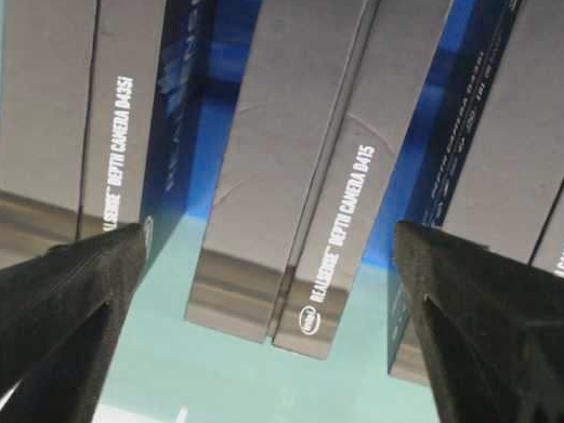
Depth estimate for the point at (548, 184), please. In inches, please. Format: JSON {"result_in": 8.7}
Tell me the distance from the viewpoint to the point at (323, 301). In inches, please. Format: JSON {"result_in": 9.7}
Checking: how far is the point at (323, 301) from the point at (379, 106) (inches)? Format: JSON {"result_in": 2.8}
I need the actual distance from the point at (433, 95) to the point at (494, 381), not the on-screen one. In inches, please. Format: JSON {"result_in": 8.0}
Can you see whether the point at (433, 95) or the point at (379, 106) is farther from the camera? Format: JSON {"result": "point at (433, 95)"}
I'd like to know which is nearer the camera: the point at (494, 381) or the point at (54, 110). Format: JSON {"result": "point at (494, 381)"}
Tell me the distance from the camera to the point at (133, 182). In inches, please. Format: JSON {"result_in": 9.5}
